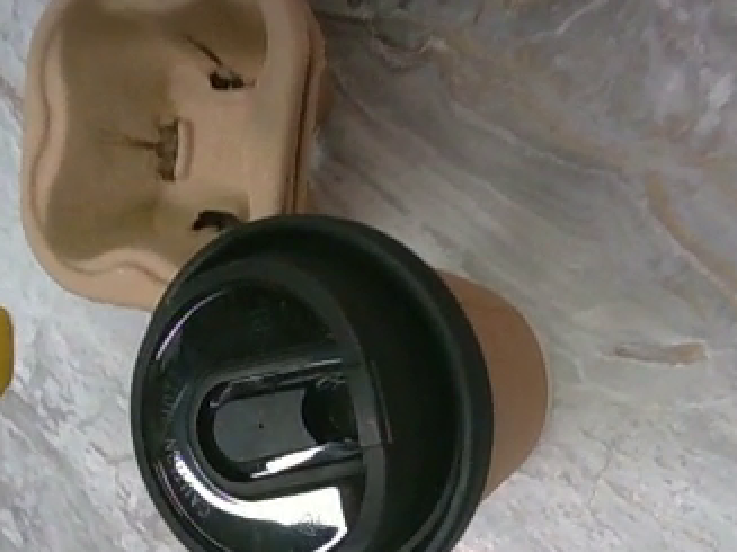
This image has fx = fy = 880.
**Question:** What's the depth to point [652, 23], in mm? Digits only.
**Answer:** 251

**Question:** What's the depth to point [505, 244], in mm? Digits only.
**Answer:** 269

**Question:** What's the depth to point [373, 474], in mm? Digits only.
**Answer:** 163

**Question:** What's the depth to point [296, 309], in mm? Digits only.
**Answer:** 179

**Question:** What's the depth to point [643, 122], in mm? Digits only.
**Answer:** 251

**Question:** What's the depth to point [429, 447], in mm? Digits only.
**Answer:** 169

